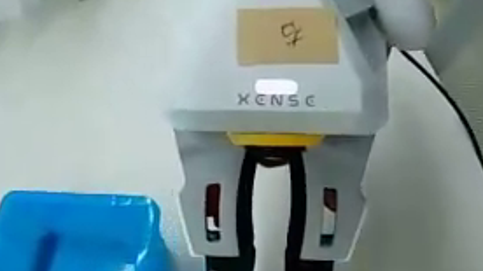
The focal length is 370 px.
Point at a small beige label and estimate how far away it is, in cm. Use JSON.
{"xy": [275, 35], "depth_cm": 9.1}
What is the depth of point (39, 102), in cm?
35.9
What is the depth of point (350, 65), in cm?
9.1
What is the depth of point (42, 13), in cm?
51.4
